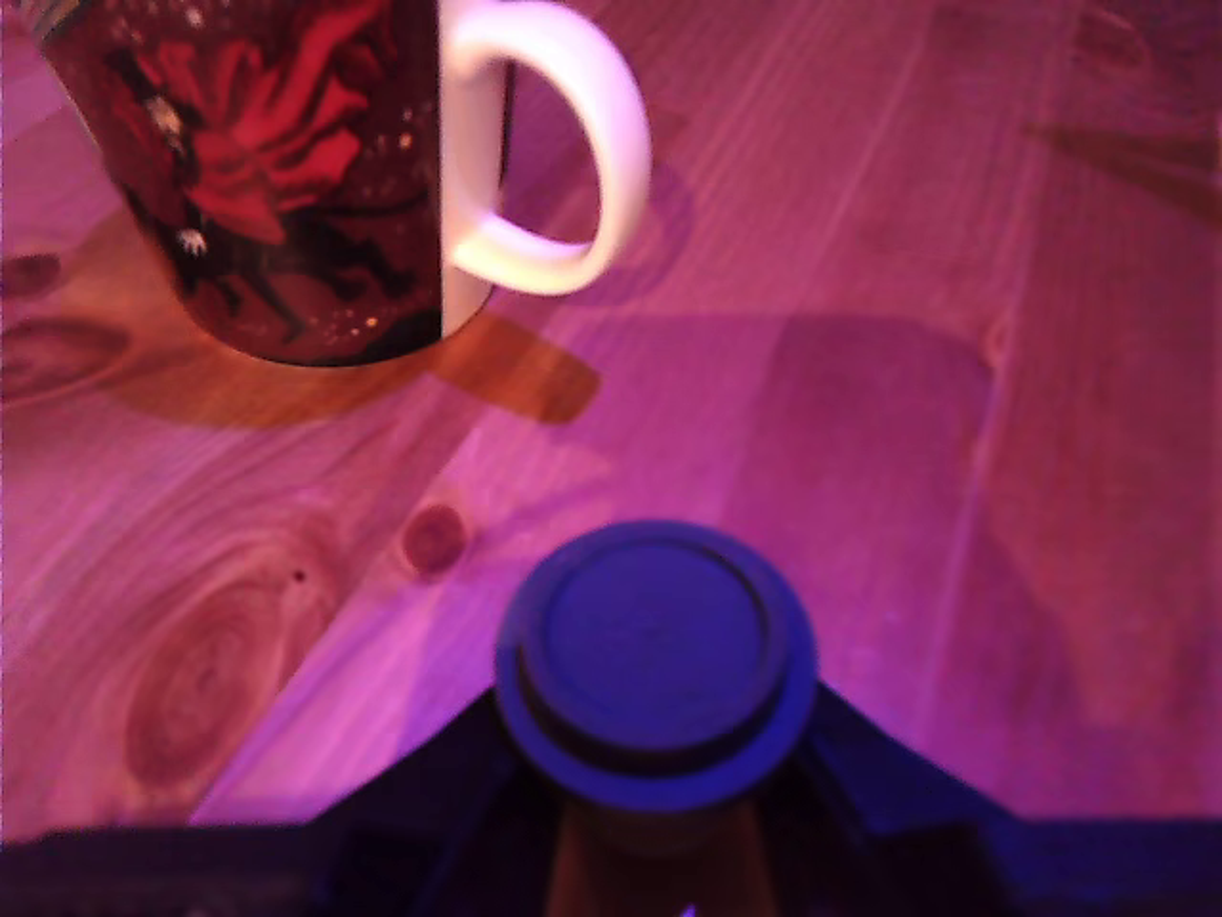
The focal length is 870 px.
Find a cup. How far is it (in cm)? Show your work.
Position in the image: (302, 151)
Edge pixels: (117, 183), (648, 183)
Apparent size = 648 − 117 = 531 px
Real size ≈ 8.7 cm
Depth = focal length × real size ÷ apparent size = 870 × 8.7 ÷ 531 = 14.3 cm
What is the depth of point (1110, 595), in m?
0.161
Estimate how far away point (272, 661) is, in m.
0.139
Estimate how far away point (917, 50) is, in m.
0.282
